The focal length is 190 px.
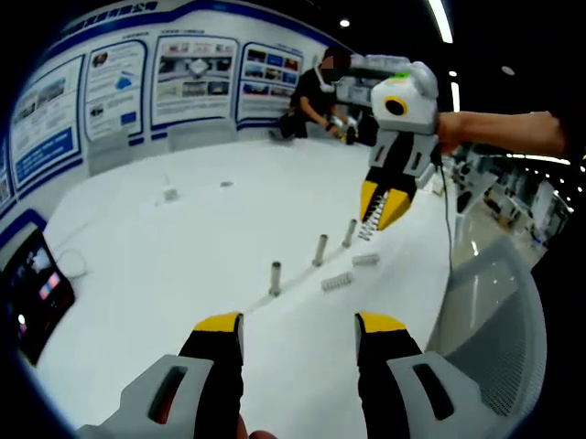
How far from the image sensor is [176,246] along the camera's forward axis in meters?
0.302

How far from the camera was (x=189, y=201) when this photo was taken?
43.4 cm

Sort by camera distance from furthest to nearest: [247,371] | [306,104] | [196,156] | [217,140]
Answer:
1. [306,104]
2. [217,140]
3. [196,156]
4. [247,371]

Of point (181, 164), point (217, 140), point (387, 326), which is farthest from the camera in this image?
point (217, 140)

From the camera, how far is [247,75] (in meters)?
1.770

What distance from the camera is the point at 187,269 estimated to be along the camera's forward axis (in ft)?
0.872

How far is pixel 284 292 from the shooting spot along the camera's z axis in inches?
10.36

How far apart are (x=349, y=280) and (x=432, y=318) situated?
164mm

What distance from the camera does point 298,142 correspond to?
50.03 inches

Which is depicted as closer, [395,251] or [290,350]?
[290,350]

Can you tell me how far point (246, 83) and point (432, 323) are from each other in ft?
8.459

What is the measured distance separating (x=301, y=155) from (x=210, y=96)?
5.337 feet

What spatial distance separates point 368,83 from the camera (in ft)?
9.302

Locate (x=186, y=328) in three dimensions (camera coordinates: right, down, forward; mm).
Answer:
(-135, 130, 187)

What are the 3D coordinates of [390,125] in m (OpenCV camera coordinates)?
(0.115, -0.119, 0.194)

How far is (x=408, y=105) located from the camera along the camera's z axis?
0.147m

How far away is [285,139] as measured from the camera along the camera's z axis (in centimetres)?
108.7

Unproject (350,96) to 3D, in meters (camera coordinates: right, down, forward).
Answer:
(0.771, -1.805, 2.247)

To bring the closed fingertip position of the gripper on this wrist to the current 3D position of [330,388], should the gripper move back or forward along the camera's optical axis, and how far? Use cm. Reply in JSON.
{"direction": "forward", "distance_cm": 3.7}

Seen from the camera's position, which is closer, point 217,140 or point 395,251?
point 395,251

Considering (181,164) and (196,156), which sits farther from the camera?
(196,156)

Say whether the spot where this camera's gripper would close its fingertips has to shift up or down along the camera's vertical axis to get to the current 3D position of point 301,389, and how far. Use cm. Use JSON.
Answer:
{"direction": "down", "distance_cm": 11.7}

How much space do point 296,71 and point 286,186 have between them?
8.459 feet

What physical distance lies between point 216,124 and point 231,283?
1.024 m

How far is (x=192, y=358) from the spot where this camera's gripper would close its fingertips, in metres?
0.075

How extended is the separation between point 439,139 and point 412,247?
0.275 meters

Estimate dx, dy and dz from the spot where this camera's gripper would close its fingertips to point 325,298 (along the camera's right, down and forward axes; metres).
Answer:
(0.039, 0.048, 0.145)
